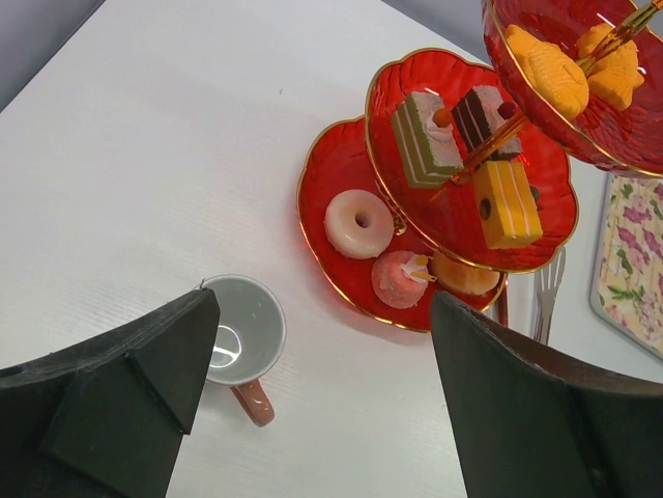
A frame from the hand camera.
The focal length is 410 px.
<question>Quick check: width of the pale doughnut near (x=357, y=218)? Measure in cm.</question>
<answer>Edge to edge, the pale doughnut near (x=357, y=218) spans 6.9 cm.</answer>
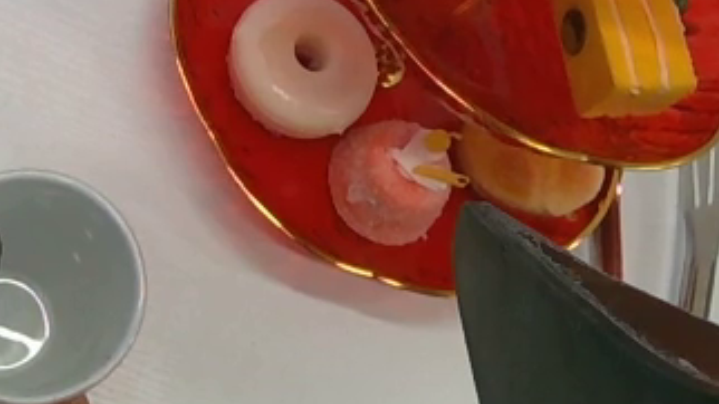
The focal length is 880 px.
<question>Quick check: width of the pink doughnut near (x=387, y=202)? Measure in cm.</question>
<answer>Edge to edge, the pink doughnut near (x=387, y=202) spans 5.1 cm.</answer>
